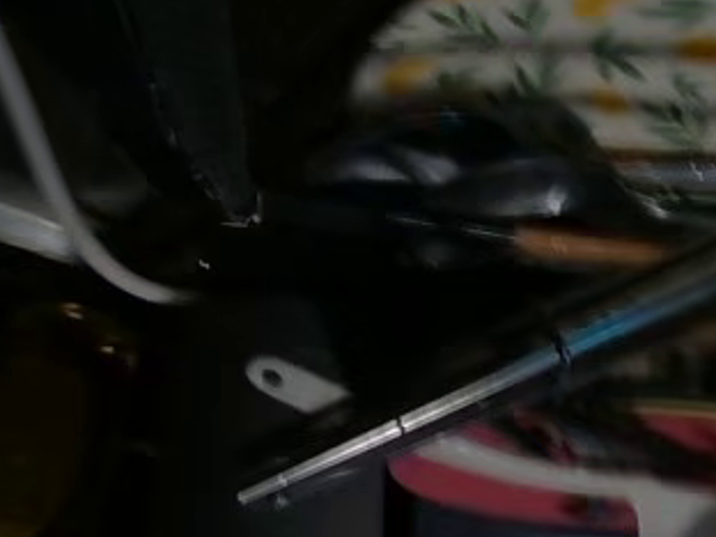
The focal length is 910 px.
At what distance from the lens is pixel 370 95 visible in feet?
0.944

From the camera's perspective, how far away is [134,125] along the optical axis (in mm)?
88

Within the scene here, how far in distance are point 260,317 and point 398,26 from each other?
0.758ft

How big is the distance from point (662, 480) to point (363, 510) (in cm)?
14.6

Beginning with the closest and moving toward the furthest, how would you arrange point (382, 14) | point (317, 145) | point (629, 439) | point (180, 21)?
point (180, 21) < point (382, 14) < point (317, 145) < point (629, 439)

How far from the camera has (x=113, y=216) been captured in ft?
1.576

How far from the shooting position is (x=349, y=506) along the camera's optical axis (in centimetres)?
44.0

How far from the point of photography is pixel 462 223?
31.7 cm

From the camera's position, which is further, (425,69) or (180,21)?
(425,69)

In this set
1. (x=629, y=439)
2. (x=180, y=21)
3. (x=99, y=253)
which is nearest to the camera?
(x=180, y=21)

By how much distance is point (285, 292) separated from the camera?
18.03 inches

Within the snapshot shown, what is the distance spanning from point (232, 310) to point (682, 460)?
229 mm

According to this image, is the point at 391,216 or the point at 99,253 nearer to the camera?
the point at 391,216

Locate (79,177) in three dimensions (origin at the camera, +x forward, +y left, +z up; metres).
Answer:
(0.472, 0.138, 0.045)

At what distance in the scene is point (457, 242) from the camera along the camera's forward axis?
33.8 centimetres

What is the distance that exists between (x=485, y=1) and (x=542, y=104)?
54 millimetres

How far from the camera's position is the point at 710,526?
1.335 ft

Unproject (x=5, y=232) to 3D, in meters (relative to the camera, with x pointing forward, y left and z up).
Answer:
(0.482, 0.179, 0.018)

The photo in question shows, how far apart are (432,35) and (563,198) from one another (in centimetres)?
8.1

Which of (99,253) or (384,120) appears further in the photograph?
(99,253)

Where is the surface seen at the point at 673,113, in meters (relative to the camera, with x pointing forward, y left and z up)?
(0.282, -0.099, 0.049)

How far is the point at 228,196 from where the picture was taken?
0.323ft

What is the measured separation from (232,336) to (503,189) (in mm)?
203
